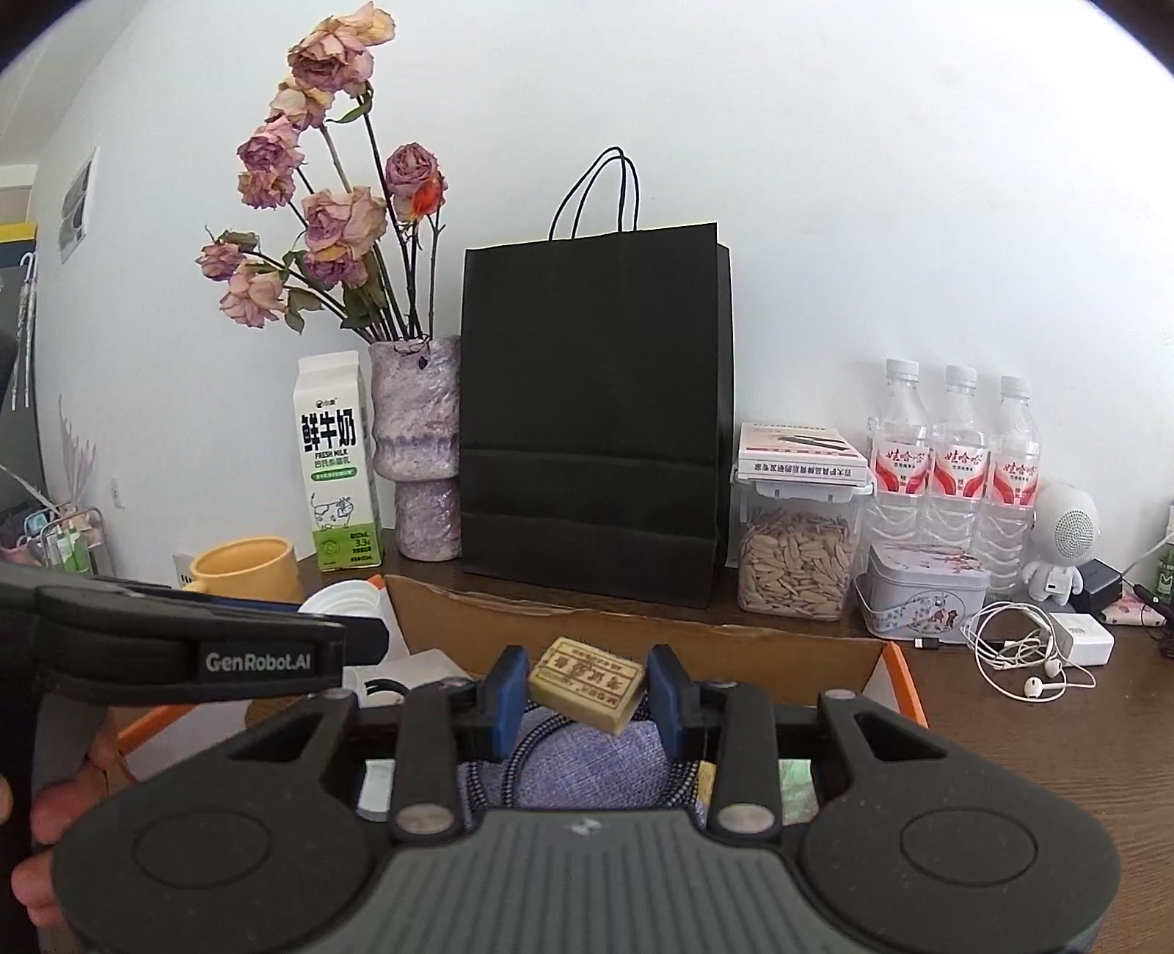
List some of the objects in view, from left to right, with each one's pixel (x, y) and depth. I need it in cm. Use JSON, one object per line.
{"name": "yellow mug", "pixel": [257, 568], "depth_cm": 36.1}
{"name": "milk carton", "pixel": [329, 403], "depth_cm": 50.8}
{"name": "purple ceramic vase", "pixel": [415, 384], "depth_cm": 51.5}
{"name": "orange cardboard box", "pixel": [472, 630], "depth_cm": 34.8}
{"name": "black paper bag", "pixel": [596, 434], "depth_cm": 47.3}
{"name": "clear plastic food container", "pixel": [800, 541], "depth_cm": 42.4}
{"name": "book", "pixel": [808, 454], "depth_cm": 37.0}
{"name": "plastic water bottle", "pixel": [900, 452], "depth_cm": 43.2}
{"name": "white tin box", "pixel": [908, 591], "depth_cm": 38.4}
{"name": "plastic water bottle", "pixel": [952, 503], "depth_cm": 42.5}
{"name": "plastic water bottle", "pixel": [1005, 522], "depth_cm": 40.7}
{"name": "white earphones", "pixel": [1040, 647], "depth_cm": 32.9}

